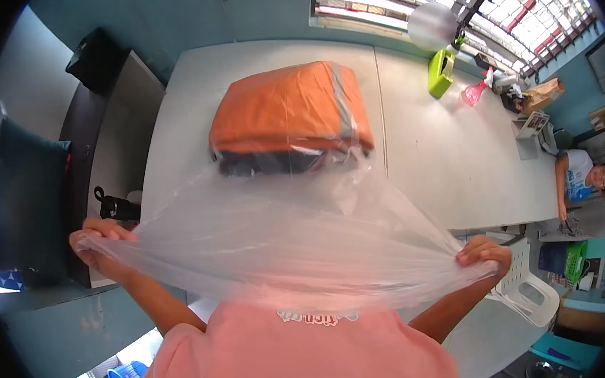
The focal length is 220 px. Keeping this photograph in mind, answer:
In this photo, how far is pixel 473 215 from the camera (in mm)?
578

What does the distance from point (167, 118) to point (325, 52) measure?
59.9 centimetres

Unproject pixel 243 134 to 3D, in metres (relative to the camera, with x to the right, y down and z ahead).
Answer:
(-0.114, -0.105, 0.404)

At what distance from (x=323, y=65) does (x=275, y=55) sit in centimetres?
27.5

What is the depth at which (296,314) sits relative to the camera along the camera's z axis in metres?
0.232

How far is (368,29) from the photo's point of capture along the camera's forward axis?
1.998ft

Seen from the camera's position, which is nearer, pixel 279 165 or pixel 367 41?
pixel 279 165

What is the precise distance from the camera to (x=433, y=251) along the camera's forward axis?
9.06 inches

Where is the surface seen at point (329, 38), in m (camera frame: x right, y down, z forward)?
(0.093, -0.544, 0.652)

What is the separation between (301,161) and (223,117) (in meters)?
0.205

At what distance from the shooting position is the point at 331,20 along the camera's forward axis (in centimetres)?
60.2

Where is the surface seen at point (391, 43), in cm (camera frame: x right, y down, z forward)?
(33.7, -55.8, 64.9)

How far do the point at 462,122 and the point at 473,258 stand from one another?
682mm

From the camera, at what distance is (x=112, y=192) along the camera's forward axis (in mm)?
683

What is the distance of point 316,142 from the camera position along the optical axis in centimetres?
39.5

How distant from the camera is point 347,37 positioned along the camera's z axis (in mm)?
642

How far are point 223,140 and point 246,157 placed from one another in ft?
0.206

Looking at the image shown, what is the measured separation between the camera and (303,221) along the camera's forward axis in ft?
0.904

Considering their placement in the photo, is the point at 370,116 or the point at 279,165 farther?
the point at 370,116

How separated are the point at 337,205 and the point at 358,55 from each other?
2.086 ft

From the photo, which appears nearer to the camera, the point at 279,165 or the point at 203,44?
the point at 279,165
